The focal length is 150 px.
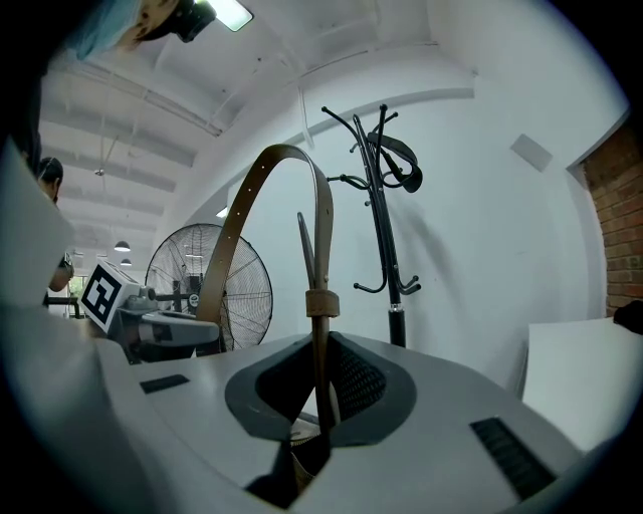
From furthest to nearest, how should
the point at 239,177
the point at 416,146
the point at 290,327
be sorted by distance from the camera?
the point at 239,177 > the point at 290,327 > the point at 416,146

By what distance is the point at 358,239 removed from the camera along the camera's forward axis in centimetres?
75.6

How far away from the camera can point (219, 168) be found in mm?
1496

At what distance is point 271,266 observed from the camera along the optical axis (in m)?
1.003

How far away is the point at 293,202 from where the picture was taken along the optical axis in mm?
960

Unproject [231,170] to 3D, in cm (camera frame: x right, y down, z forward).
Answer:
(-96.4, -91.3, 133.4)

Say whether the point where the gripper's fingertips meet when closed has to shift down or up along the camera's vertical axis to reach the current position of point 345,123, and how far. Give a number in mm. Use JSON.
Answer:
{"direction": "up", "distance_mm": 548}

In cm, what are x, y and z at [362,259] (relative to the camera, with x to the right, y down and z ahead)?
(19.4, 1.5, 74.0)

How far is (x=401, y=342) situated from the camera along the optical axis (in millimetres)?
397

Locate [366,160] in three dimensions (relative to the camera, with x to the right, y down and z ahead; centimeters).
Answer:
(14.8, -33.1, 46.0)

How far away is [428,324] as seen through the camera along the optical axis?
57.4 centimetres

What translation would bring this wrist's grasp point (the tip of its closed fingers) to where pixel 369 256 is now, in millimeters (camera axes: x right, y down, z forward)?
(233, -53, 618)

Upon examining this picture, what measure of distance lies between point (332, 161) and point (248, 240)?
854 mm

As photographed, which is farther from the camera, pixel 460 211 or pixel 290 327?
pixel 290 327

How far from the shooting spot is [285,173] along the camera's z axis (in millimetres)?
1021

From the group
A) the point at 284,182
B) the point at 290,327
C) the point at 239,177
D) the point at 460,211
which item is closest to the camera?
the point at 460,211

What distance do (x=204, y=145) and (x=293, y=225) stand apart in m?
2.819

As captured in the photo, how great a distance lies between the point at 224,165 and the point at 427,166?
6.480 feet

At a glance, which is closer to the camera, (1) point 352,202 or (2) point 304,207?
(1) point 352,202

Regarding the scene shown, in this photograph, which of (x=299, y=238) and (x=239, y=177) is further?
(x=239, y=177)

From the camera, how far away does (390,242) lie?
1.369 feet

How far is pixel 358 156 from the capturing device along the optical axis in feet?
2.577

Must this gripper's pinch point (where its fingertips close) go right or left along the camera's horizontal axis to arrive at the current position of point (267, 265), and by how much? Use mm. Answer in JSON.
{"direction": "left", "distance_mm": 379}

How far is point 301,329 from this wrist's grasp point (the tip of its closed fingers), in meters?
0.854

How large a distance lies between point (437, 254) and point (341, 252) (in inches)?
18.30

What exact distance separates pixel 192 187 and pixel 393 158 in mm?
2900

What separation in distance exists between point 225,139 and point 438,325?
2886 millimetres
